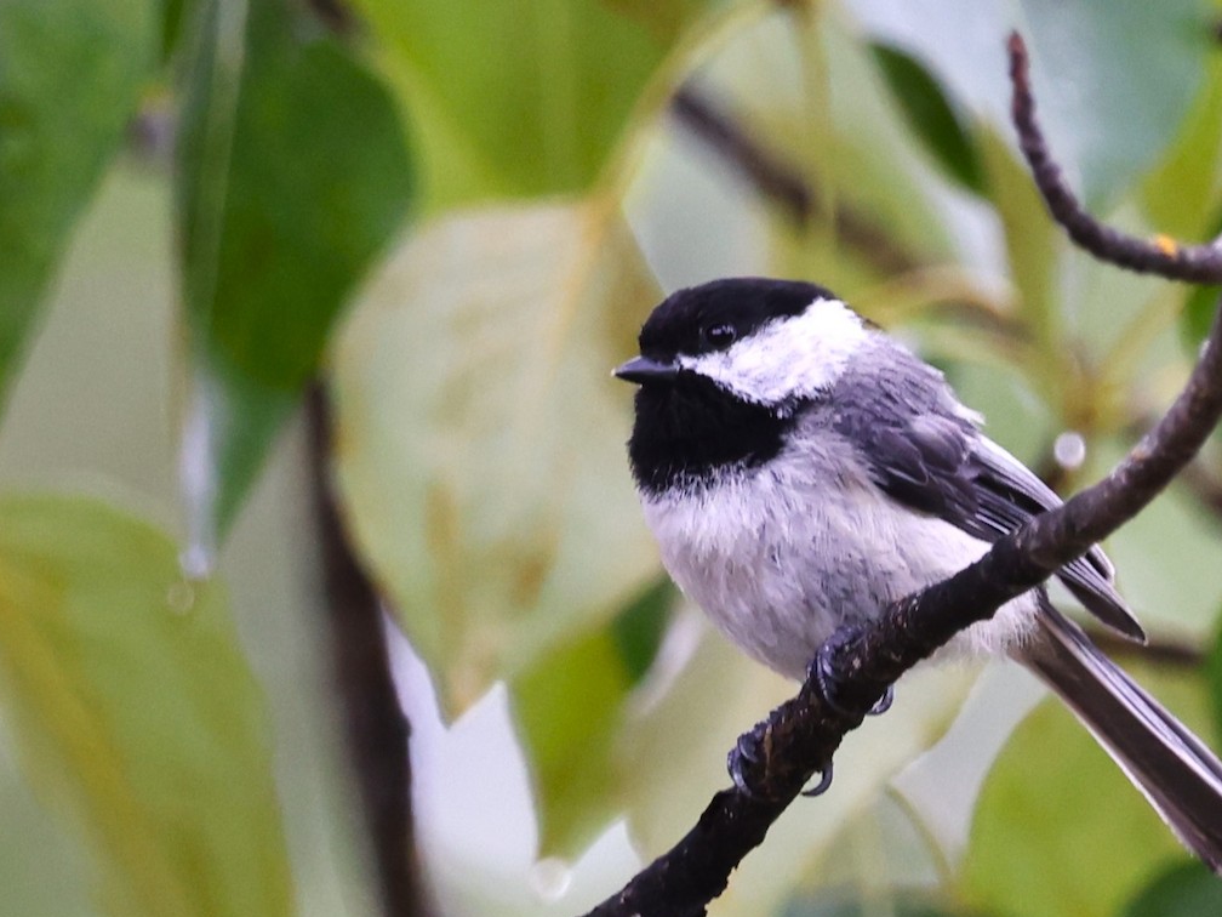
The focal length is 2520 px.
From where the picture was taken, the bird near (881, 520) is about 35.0 centimetres away.
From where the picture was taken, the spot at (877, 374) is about 37.9 centimetres away.
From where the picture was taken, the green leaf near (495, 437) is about 35.0 centimetres away.
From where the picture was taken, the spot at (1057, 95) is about 32.2 centimetres away.
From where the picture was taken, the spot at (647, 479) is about 36.6 centimetres away.
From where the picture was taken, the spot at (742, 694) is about 35.5 centimetres away.
